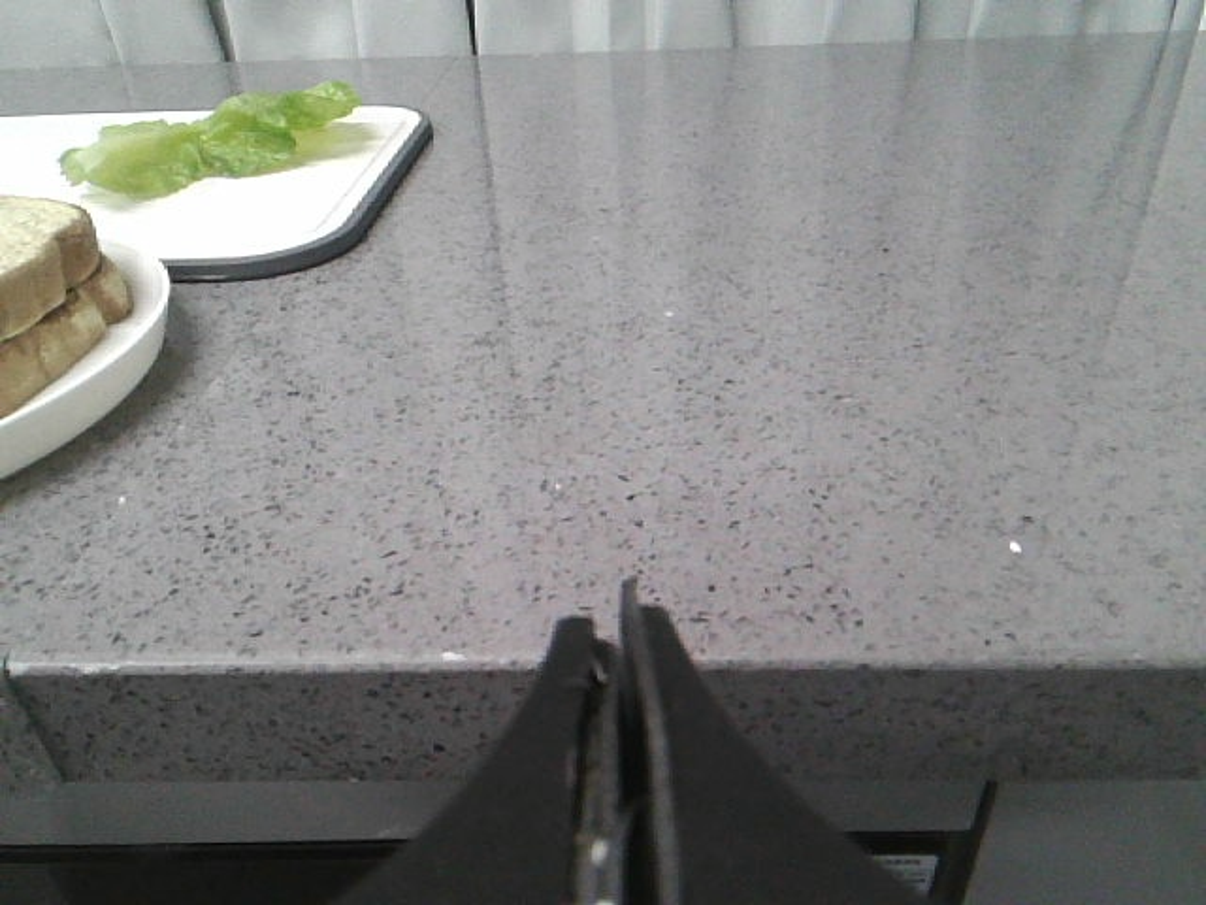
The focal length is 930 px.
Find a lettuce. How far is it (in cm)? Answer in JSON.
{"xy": [153, 159], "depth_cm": 44.2}
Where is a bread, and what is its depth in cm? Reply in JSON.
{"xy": [65, 291], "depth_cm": 30.3}
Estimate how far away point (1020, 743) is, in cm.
20.0
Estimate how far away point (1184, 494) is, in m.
0.234
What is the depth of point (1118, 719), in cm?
19.6
